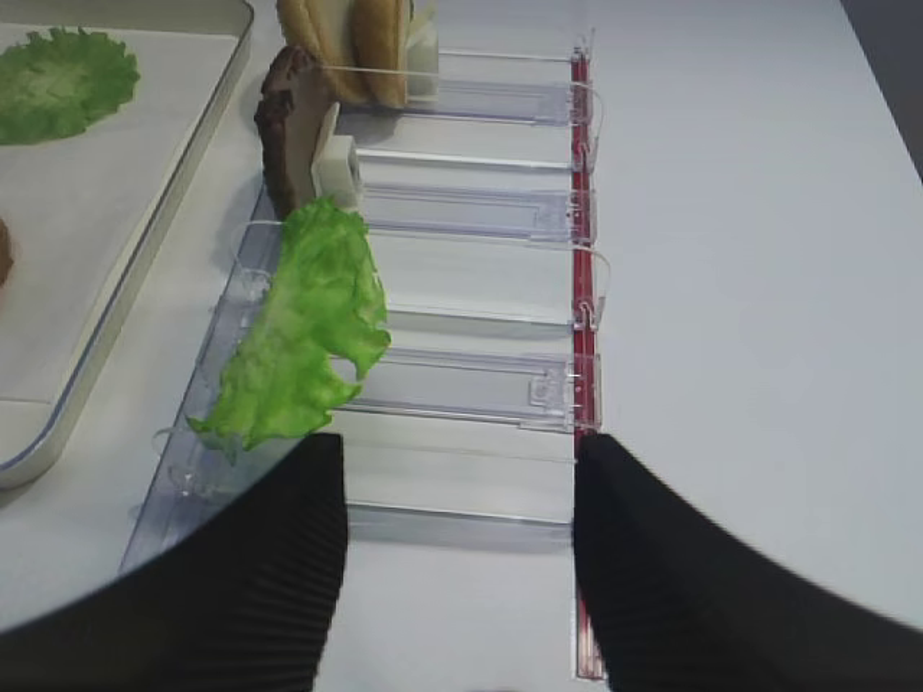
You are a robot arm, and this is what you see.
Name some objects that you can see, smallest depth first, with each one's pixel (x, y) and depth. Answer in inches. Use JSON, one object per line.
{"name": "green lettuce leaf", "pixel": [316, 333], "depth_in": 10.4}
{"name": "bread bun", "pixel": [380, 28], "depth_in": 15.0}
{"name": "bread bun", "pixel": [322, 28], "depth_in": 15.4}
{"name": "white tray", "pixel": [87, 215], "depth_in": 15.5}
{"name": "green lettuce leaf", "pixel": [56, 85], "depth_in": 18.1}

